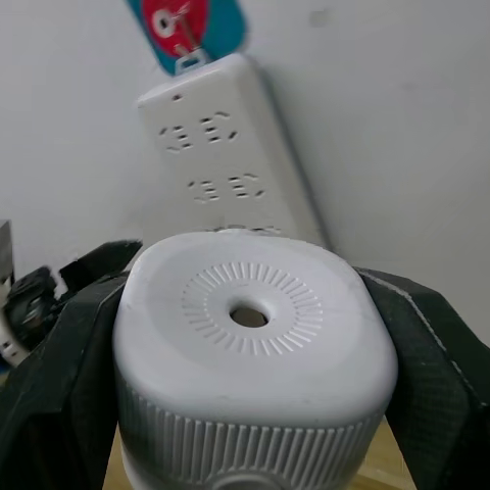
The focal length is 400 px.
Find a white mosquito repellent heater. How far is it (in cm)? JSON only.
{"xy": [254, 351], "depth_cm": 7.2}
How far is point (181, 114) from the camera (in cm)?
24.6
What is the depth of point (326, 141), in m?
0.24
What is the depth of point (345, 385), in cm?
6.6
